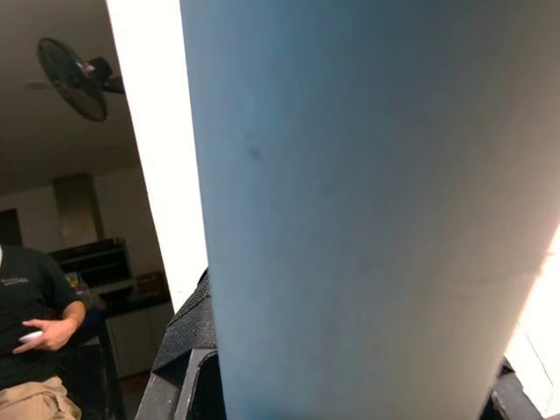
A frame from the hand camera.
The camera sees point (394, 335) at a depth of 5.2cm.
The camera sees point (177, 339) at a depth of 6.8cm.
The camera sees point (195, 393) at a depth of 6.1cm.
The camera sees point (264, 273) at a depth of 5.3cm.
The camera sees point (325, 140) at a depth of 4.3cm.
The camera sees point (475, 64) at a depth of 3.9cm.
